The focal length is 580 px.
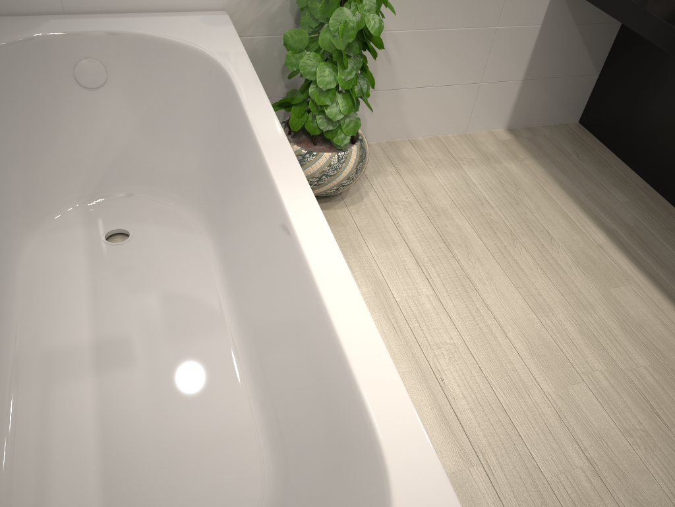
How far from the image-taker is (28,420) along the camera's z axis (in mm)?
1584

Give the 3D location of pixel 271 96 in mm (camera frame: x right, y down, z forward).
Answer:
(-284, -588, 2502)

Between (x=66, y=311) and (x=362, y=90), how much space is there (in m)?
1.30

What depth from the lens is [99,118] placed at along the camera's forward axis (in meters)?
2.12

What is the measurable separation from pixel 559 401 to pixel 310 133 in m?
1.29

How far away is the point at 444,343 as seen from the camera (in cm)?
199

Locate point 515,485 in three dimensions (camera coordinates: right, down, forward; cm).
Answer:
(50, 70, 164)

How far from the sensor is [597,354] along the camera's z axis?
2.02 meters

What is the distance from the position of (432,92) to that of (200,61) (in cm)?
122

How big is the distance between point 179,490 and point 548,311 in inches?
55.0

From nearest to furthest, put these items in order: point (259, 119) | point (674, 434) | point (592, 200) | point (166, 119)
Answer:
point (259, 119) < point (674, 434) < point (166, 119) < point (592, 200)

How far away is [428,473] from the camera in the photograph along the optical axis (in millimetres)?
929

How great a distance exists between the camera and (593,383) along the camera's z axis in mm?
1928

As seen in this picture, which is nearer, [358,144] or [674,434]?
[674,434]

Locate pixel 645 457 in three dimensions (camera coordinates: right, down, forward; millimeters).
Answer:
(920, 666, 1748)

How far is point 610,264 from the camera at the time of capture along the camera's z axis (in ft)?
7.80

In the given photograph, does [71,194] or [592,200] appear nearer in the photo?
[71,194]

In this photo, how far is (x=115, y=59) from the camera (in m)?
2.02

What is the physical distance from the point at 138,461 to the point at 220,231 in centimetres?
84

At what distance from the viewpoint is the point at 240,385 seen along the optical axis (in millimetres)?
1732

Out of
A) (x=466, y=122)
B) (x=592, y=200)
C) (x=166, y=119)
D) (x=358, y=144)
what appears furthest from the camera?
(x=466, y=122)

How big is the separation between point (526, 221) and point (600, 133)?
93 cm

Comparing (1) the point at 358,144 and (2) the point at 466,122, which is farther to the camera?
(2) the point at 466,122
